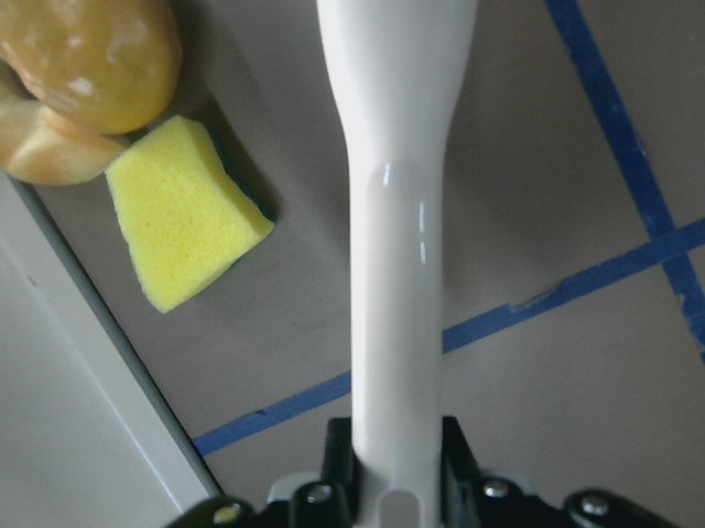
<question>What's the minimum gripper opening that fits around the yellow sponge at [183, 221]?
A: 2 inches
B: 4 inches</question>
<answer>A</answer>
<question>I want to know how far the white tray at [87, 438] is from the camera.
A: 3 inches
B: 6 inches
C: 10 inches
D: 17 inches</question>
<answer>C</answer>
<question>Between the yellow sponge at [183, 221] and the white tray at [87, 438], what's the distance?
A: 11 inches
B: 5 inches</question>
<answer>B</answer>
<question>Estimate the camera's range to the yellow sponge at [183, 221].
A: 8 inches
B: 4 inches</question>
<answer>A</answer>
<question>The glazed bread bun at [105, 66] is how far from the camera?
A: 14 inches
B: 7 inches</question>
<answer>B</answer>
